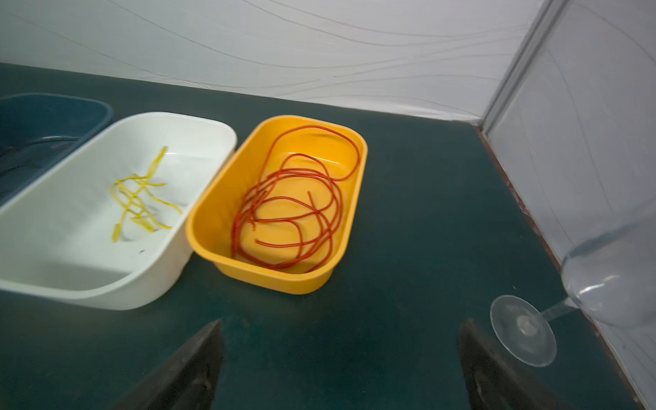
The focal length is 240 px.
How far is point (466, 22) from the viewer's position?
424 mm

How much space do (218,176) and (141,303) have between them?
5.44 inches

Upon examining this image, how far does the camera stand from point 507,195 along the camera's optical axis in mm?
390

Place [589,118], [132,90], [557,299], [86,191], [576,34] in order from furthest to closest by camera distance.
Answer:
[132,90], [576,34], [589,118], [86,191], [557,299]

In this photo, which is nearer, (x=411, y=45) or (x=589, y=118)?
(x=589, y=118)

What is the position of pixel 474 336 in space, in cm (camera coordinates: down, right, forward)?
(4.3, 5.2, 8.2)

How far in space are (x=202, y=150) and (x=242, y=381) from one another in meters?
0.302

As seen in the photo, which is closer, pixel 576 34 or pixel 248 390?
pixel 248 390

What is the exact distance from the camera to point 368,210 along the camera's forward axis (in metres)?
0.353

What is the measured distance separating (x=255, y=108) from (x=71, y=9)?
0.374 meters

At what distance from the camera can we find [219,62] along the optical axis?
20.36 inches

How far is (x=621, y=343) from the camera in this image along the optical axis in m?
0.250

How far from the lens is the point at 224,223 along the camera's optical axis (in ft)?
0.983

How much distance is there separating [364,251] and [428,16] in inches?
16.71

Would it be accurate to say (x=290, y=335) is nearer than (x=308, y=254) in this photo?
Yes

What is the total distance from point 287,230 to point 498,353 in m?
0.267

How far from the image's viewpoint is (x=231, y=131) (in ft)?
1.114

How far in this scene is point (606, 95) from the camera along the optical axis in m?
0.310

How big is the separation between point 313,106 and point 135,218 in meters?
0.377

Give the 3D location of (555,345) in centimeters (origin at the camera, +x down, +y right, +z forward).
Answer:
(14.2, 24.5, 24.6)

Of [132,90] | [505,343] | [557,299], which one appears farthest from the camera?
[132,90]

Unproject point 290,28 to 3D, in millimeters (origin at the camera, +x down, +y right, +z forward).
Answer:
(-322, -71, 458)

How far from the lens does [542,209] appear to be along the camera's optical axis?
395 mm
